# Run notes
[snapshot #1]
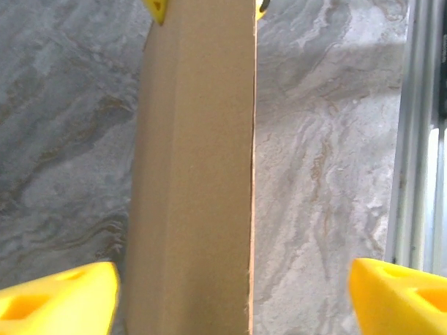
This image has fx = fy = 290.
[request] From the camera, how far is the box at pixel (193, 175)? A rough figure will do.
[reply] Roughly 14 cm.
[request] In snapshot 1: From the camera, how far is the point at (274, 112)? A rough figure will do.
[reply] Roughly 36 cm.
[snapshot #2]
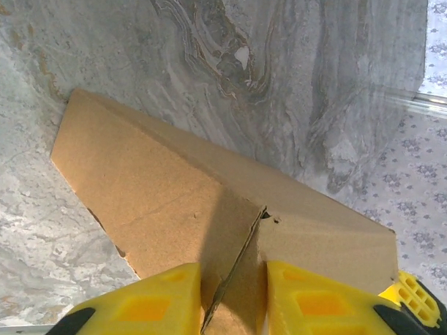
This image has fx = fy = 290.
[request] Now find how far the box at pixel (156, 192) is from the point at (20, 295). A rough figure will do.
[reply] Roughly 17 cm.
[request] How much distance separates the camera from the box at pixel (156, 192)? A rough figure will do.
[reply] Roughly 12 cm.
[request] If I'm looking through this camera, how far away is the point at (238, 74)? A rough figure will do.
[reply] Roughly 28 cm.
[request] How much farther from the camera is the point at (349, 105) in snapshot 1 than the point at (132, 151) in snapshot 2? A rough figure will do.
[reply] 22 cm.
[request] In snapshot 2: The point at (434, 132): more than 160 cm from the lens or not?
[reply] No.
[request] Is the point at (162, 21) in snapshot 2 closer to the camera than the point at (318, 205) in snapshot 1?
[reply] Yes.
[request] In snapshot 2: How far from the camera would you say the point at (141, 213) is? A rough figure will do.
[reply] Roughly 13 cm.
